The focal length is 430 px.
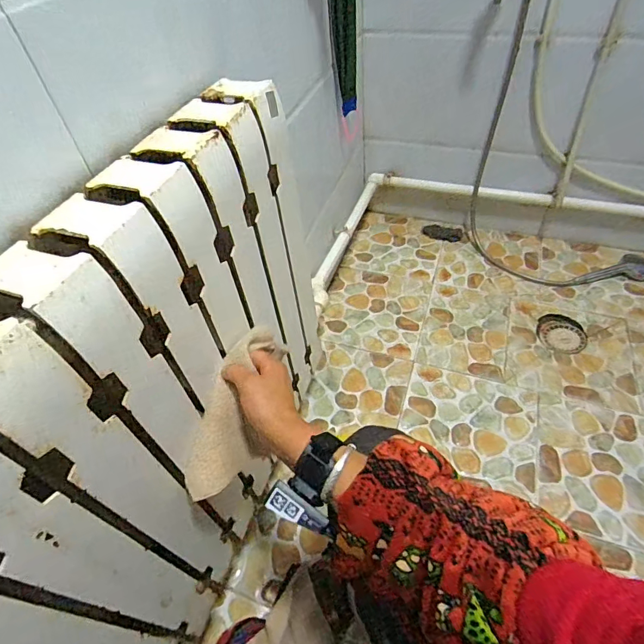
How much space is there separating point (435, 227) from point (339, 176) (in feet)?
1.278

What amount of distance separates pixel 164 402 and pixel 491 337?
89.9 centimetres

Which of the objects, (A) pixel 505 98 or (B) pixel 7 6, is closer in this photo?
(B) pixel 7 6

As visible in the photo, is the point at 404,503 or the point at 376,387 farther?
the point at 376,387

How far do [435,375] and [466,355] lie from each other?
0.330 feet

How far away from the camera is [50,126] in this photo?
371mm

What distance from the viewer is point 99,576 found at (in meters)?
0.410

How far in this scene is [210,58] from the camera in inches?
21.68

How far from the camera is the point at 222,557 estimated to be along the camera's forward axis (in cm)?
68.0

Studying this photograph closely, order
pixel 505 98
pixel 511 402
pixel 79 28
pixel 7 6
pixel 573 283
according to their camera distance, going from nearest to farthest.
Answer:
pixel 7 6
pixel 79 28
pixel 511 402
pixel 505 98
pixel 573 283

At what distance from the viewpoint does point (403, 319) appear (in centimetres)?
117.2

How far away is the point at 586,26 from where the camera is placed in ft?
3.129

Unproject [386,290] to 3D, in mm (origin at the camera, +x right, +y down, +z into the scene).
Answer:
(190, -96, 1241)

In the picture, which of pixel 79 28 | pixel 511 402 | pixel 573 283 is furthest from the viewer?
pixel 573 283

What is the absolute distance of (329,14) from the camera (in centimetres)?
85.0

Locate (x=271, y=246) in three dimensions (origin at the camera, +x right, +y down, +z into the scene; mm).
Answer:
(-71, -110, 606)

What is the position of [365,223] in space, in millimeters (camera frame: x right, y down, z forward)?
(151, -339, 1437)

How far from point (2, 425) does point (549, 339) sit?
1156 millimetres

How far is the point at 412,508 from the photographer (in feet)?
1.278

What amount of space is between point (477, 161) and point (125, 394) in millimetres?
1144

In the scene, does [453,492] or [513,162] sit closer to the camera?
[453,492]

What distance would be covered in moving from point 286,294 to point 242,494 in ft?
1.060

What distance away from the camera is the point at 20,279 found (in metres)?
0.317
